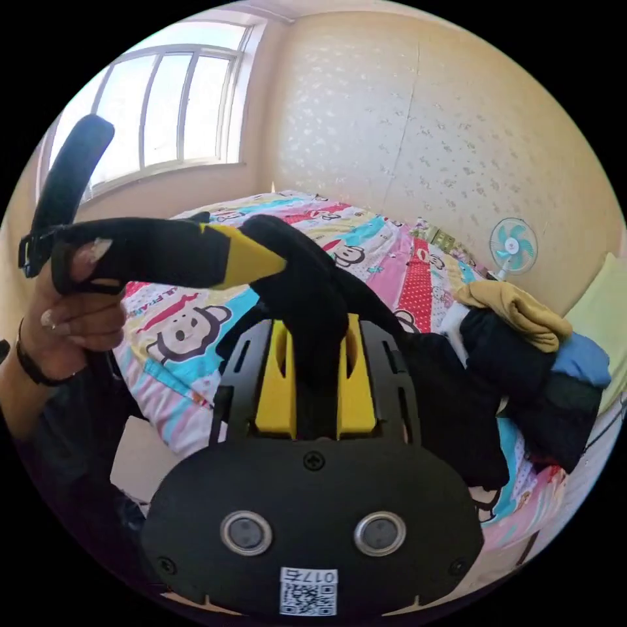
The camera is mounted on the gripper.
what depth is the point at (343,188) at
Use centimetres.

~130.9 cm

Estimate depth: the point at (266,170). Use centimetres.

~150.6 cm

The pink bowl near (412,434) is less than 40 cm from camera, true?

There isn't a pink bowl in this view.

